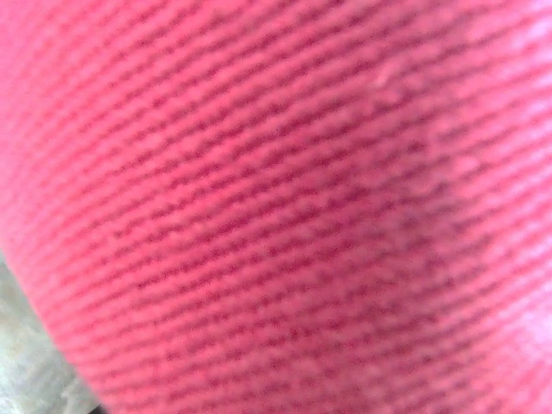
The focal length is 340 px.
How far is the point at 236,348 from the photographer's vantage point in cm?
2.5

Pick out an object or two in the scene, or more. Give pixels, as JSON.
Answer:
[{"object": "ribbed pink fabric", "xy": [285, 198]}]

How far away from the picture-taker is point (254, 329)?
2.5 centimetres

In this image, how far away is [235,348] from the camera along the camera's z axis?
0.082 feet
